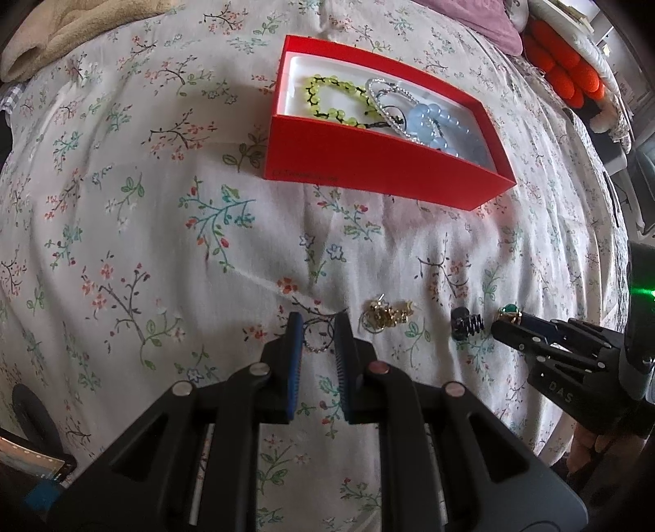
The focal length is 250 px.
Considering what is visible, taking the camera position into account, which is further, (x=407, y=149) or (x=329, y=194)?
(x=329, y=194)

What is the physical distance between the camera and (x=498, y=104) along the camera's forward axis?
0.827 feet

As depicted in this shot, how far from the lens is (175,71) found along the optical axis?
0.153m

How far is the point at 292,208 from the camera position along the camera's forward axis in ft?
0.490

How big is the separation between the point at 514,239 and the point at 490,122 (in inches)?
4.40

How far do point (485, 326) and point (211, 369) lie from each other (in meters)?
0.201

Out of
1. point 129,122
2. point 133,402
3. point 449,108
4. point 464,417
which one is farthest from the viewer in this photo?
point 449,108

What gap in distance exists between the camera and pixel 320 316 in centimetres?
14.0

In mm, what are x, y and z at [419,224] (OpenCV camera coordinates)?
(73, -24, 168)

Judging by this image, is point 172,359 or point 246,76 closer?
point 172,359

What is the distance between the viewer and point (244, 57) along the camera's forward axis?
0.555ft

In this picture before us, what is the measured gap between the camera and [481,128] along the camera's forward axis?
16.6 centimetres

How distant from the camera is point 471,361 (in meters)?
0.155

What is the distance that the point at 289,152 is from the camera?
12.6 centimetres

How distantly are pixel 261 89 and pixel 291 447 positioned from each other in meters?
0.250

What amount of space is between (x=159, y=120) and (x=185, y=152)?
5.1 centimetres

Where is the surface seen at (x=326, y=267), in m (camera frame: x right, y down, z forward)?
(0.005, 0.005, 0.145)
